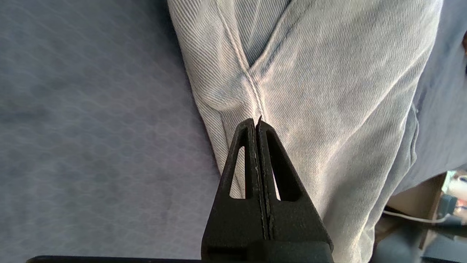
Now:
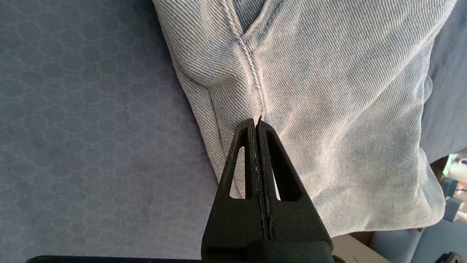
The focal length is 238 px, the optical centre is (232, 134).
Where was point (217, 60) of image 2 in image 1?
[228, 90]
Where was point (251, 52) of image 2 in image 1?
[255, 82]
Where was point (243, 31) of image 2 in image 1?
[249, 66]
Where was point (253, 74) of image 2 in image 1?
[257, 100]
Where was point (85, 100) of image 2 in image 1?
[124, 122]
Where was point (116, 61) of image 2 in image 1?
[149, 91]
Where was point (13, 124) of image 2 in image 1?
[70, 141]
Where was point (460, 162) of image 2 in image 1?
[459, 179]
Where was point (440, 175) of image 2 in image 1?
[440, 192]
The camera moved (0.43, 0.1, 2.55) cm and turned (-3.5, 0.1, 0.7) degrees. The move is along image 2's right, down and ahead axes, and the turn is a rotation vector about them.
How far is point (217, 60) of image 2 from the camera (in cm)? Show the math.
Match in image 1: (228, 90)
Lens distortion: small
With the camera's turn undone = (228, 90) rotated by (3.5, -0.1, -0.7) degrees = (227, 75)
Disparity in y = 75 − 60 = 15 px
Pixels from centre = 75 − 134 = -59 px
Depth = (focal length × move down − pixels from centre × move ahead) / disparity = (238 × 0.1 − (-59) × 2.55) / 15 = (23.8 − (-150.45)) / 15 = 174.25 / 15 = 11.6 cm
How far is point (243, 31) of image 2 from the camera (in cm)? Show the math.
Match in image 1: (249, 66)
Lens distortion: small
With the camera's turn undone = (249, 66) rotated by (3.5, -0.1, -0.7) degrees = (248, 50)
Disparity in y = 50 − 31 = 19 px
Pixels from centre = 50 − 134 = -84 px
Depth = (focal length × move down − pixels from centre × move ahead) / disparity = (238 × 0.1 − (-84) × 2.55) / 19 = (23.8 − (-214.2)) / 19 = 238 / 19 = 12.5 cm
